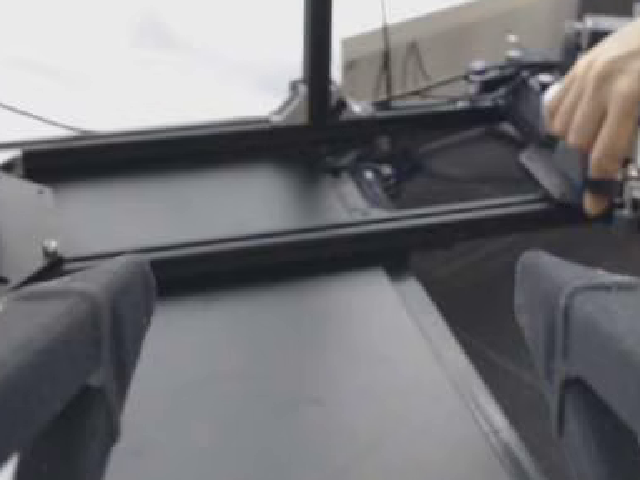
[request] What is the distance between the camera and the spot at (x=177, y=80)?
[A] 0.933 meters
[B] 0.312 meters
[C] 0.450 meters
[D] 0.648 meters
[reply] [A]
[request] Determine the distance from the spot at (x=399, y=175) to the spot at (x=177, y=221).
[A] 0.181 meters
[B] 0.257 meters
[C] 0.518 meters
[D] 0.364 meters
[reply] [A]
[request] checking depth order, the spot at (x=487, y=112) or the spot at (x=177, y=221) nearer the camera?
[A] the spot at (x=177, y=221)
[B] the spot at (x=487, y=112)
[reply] [A]
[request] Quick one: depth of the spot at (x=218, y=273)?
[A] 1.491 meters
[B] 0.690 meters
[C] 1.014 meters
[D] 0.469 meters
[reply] [B]
